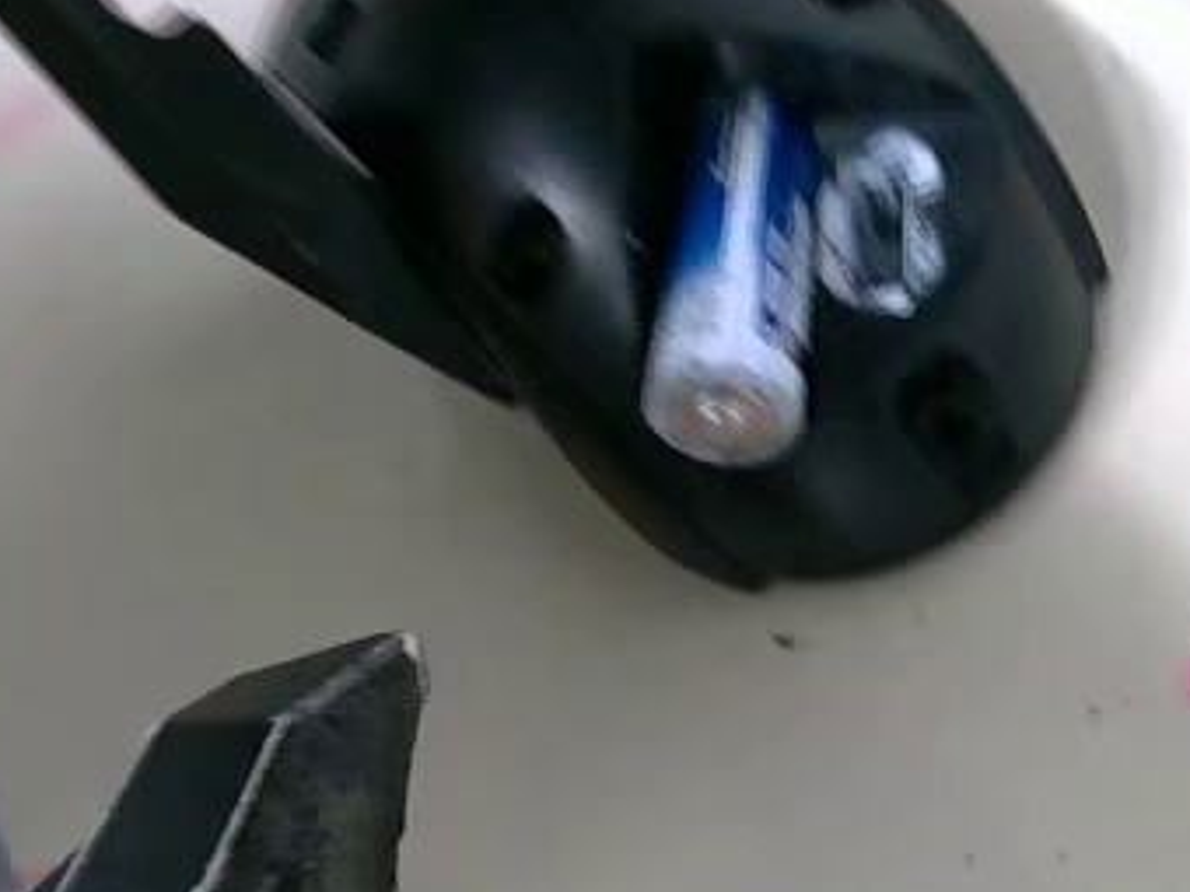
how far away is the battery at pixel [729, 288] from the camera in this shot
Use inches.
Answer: About 5.0 inches
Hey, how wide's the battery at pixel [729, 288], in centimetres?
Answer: About 1.4 centimetres
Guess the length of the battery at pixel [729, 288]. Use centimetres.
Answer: About 3.7 centimetres
